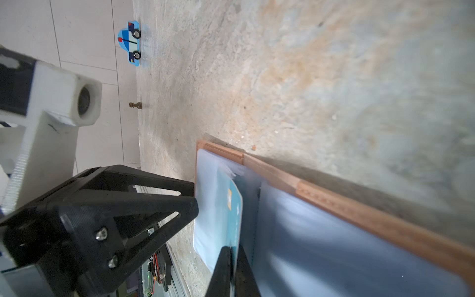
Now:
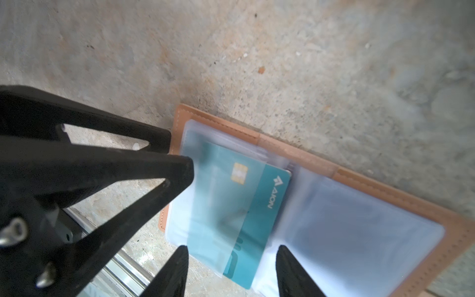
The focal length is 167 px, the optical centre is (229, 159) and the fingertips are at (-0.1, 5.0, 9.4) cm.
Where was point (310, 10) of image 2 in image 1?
[278, 95]
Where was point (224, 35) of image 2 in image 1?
[229, 124]
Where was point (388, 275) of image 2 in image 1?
out of view
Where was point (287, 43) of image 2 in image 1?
[267, 124]
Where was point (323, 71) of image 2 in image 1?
[299, 146]
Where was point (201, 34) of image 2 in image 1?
[218, 125]
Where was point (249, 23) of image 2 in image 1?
[242, 113]
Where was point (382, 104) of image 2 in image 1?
[371, 180]
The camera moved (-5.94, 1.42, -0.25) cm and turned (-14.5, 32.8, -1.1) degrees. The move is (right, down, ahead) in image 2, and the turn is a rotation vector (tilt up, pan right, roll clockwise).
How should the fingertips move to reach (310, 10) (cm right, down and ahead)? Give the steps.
In image 1: (278, 95)
Lens distortion: small
Corrected for the turn = (278, 95) rotated by (14.5, -32.8, 1.1) degrees = (181, 40)
Shift in x = 181 - 310 = -129 px
Pixels from centre = 181 - 229 = -48 px
Depth = (focal length · move right - pixels from centre · move ahead) / shift = (167 · (-5.94) - (-48) · (-0.25)) / (-129) = (-991.98 - 12) / (-129) = -1003.98 / (-129) = 7.8 cm
Right of the camera ≈ 3.8 cm
Down from the camera ≈ -6.5 cm
From the fingertips = (right, down, depth) - fingertips = (3.8, -6.5, 7.8) - (-0.1, 5.0, 9.4) = (3.9, -11.5, -1.6) cm
If I closed now, would that point be between the fingertips? no
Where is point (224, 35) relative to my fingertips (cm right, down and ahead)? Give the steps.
In image 1: (229, 124)
Lens distortion: small
Corrected for the turn = (229, 124) rotated by (14.5, -32.8, 1.1) degrees = (116, 61)
Shift in x = 116 - 224 = -108 px
Pixels from centre = 116 - 229 = -113 px
Depth = (focal length · move right - pixels from centre · move ahead) / shift = (167 · (-5.94) - (-113) · (-0.25)) / (-108) = (-991.98 - 28.25) / (-108) = -1020.23 / (-108) = 9.4 cm
Right of the camera ≈ -0.3 cm
Down from the camera ≈ -6.6 cm
From the fingertips = (right, down, depth) - fingertips = (-0.3, -6.6, 9.4) - (-0.1, 5.0, 9.4) = (-0.2, -11.6, 0.0) cm
If I closed now, would that point be between the fingertips? no
